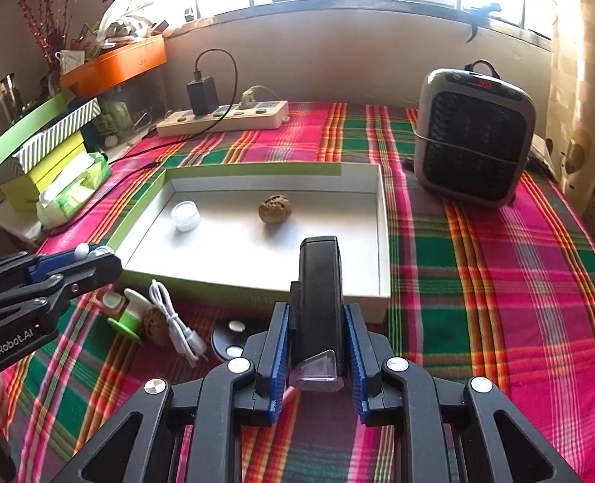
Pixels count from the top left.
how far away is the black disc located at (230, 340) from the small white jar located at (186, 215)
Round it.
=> about 14 centimeters
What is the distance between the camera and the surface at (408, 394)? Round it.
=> about 6 centimeters
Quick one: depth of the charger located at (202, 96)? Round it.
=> about 42 centimeters
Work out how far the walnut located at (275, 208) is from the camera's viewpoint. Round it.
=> about 24 centimeters
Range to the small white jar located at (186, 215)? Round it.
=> about 26 centimeters
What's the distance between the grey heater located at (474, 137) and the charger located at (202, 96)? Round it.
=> about 43 centimeters
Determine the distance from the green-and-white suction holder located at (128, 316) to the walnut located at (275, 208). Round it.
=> about 15 centimeters
